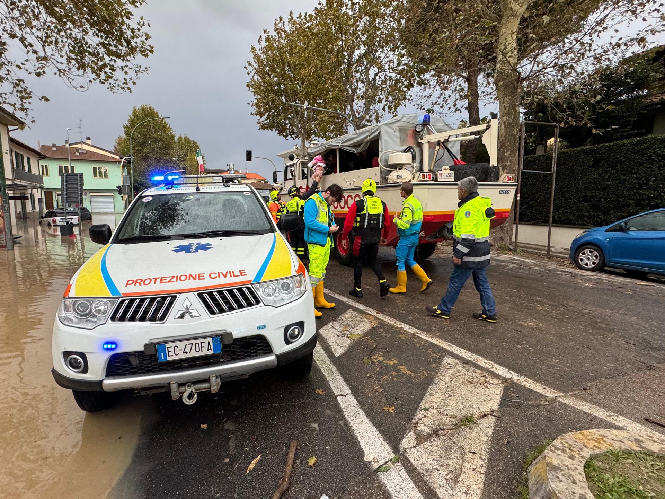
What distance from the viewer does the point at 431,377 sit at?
3.32m

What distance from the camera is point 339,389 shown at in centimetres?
313

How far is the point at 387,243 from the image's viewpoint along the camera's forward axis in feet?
24.2

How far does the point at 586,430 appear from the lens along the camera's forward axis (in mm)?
2374

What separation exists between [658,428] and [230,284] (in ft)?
10.0

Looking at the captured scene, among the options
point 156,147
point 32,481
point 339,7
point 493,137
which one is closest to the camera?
point 32,481

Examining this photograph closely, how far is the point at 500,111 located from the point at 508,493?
448 inches

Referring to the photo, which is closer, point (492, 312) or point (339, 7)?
point (492, 312)

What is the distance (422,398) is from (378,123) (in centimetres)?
621

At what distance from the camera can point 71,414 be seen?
2826 millimetres

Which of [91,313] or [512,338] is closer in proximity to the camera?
[91,313]

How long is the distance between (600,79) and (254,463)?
15.8 meters

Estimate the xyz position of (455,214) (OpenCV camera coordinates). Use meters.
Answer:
(1.48, -0.42, 4.60)

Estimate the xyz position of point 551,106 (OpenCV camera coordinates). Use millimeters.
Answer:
(6339, -4157, 11183)

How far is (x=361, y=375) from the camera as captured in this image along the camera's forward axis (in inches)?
133

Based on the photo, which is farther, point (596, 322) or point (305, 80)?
point (305, 80)

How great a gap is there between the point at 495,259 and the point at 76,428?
9.37 meters

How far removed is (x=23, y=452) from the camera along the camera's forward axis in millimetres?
2398

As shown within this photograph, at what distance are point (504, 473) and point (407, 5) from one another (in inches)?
589

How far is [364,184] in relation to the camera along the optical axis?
587 cm

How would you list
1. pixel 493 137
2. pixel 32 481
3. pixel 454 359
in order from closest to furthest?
1. pixel 32 481
2. pixel 454 359
3. pixel 493 137

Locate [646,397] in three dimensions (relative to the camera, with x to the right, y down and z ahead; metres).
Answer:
(2.47, 1.17, 3.08)

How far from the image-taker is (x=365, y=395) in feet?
9.97
